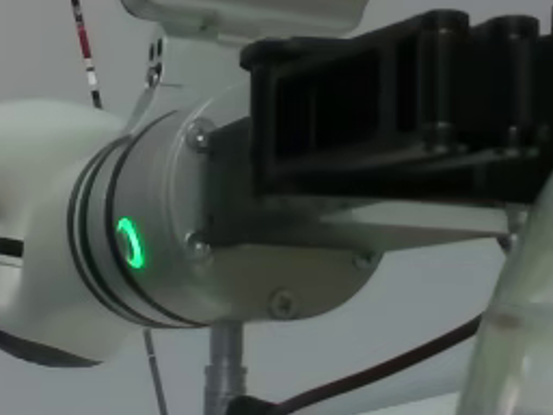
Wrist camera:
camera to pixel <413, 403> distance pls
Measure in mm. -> From the viewpoint of this photo, pixel <413, 403> is 813 millimetres away.
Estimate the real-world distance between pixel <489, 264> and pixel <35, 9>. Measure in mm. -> The segment joining pixel <489, 264> and pixel <35, 9> has a length of 317 millimetres.
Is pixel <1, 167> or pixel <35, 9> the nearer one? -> Measured from the camera, the closer of pixel <1, 167> and pixel <35, 9> is pixel <1, 167>.
